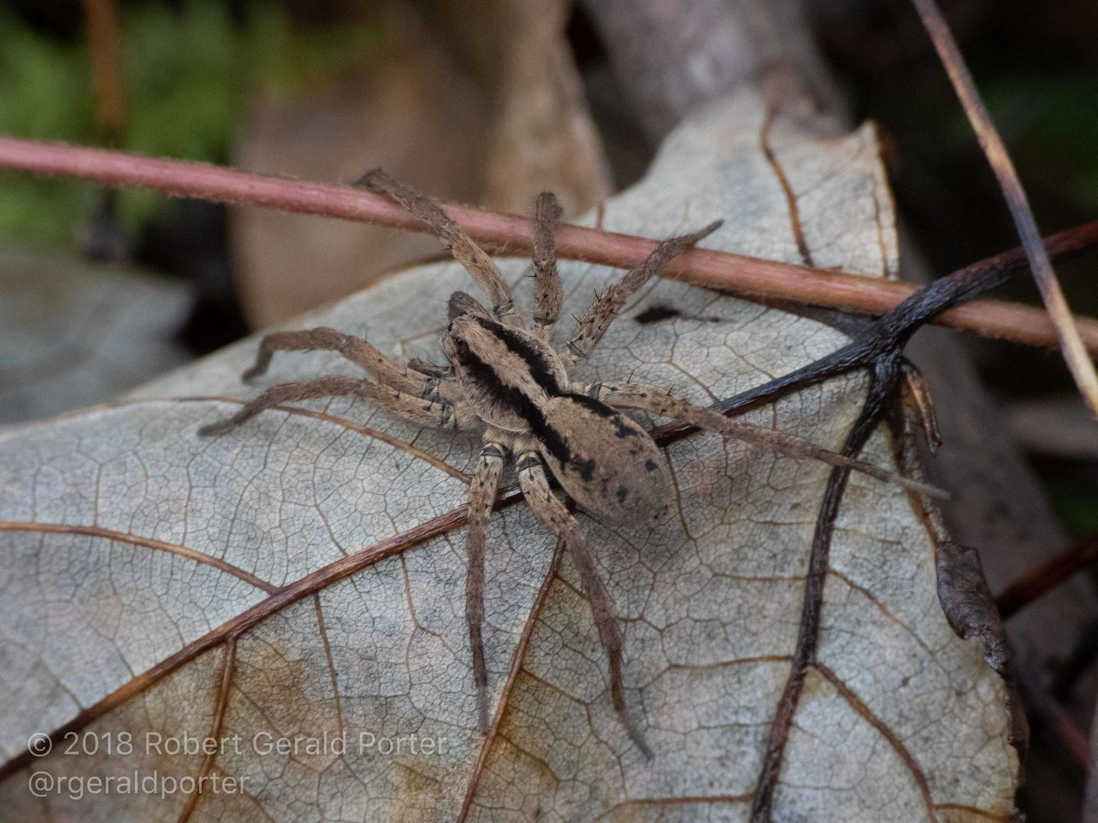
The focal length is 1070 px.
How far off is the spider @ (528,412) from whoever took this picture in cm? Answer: Its depth is about 4.1cm.
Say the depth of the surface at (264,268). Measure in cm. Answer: Looks like 5.7cm.
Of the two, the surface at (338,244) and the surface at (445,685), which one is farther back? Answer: The farther one is the surface at (338,244).
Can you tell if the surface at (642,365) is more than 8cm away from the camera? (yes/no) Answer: no
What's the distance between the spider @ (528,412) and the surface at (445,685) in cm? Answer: I get 1.1cm.
